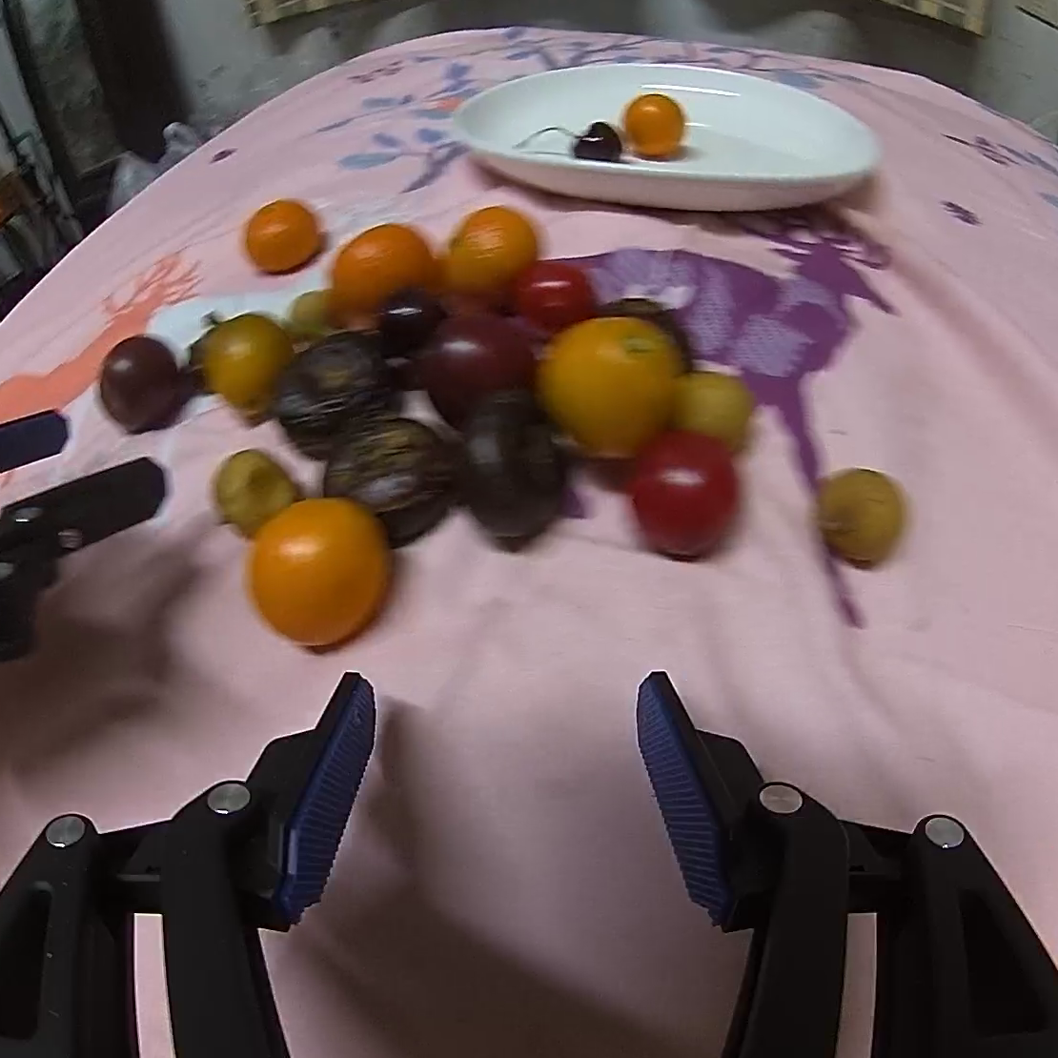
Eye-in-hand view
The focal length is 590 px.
Measure the width of the yellow fruit at pixel column 607, row 376 from the image.
Answer:
3.6 centimetres.
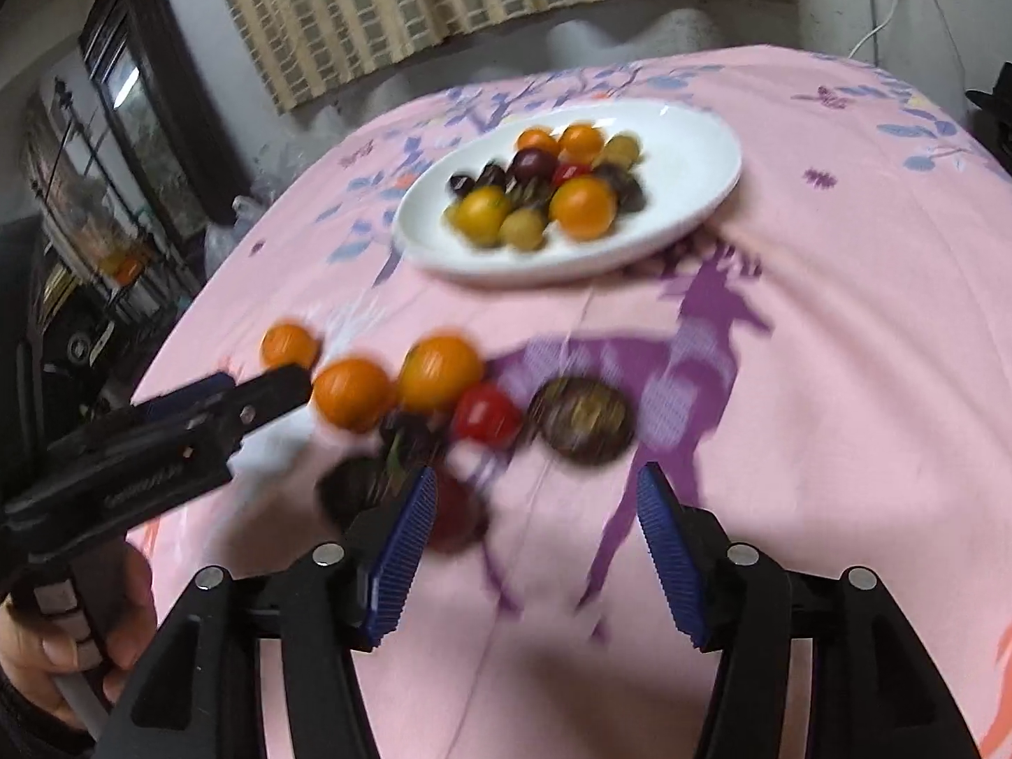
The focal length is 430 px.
Measure the width of the red tomato at pixel column 486, row 417 from the image.
Answer:
2.8 centimetres.
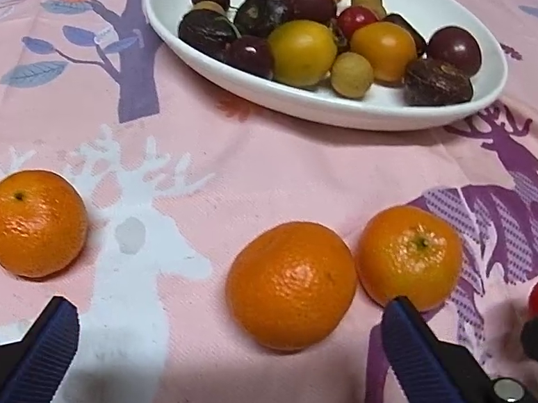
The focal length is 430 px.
Measure the width of the orange at pixel column 294, row 279 from the image.
Answer:
4.3 centimetres.
